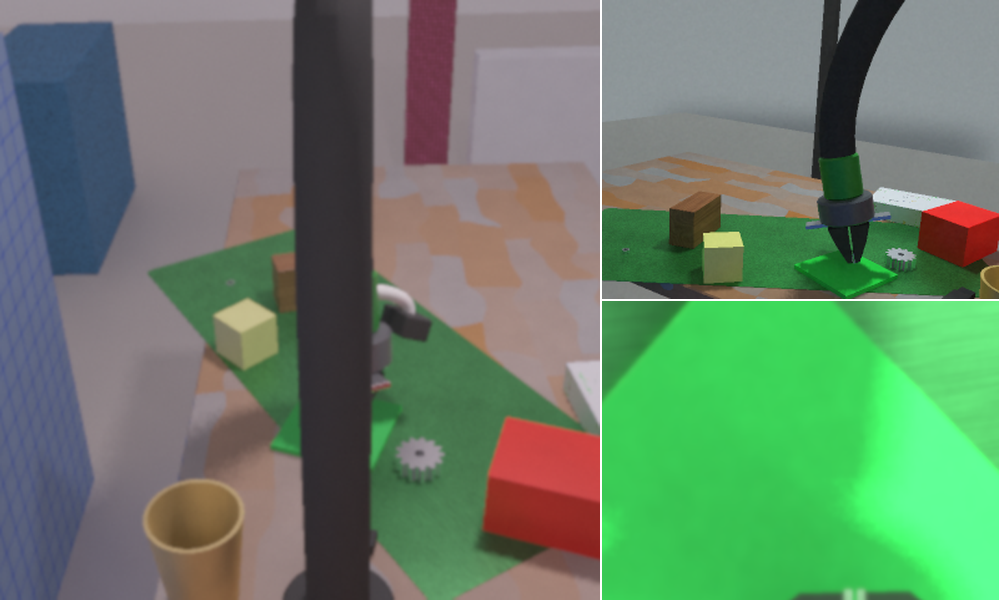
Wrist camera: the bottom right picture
The z-distance from the camera to the tile near (745, 521) is 91 millimetres.
Seen from the camera, the point at (982, 516) lies at a depth of 97 millimetres.
The distance between the lens and the point at (879, 485) is 92 millimetres.
The Euclidean distance from the point at (944, 524) to the tile near (745, 521) measures 33 millimetres.
The vector from the point at (879, 485) to the point at (758, 548) has a length of 21 millimetres.
The point at (944, 524) is at a depth of 97 millimetres.
From where the picture was taken, the point at (758, 548) is about 93 millimetres away.
